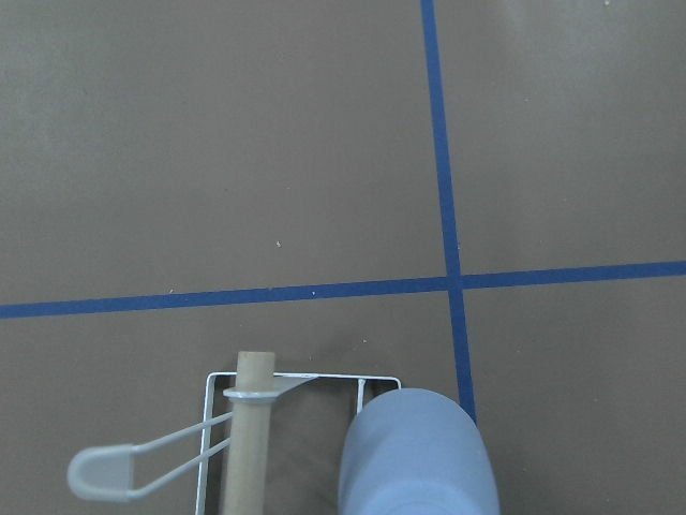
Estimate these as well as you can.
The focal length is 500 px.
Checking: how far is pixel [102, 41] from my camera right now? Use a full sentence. Pixel [102, 41] appears at a camera distance of 413mm.
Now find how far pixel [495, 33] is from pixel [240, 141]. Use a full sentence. The real-world distance between pixel [240, 141] and pixel [495, 33] is approximately 217mm.
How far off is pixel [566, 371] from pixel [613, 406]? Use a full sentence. The distance of pixel [613, 406] from pixel [566, 371] is about 37mm.
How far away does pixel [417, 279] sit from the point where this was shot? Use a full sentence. Pixel [417, 279] is at a depth of 361mm.
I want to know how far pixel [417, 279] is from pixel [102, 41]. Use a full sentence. Pixel [417, 279] and pixel [102, 41] sit about 325mm from each other.
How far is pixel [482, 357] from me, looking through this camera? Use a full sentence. The distance between the camera and pixel [482, 357] comes out to 348mm.
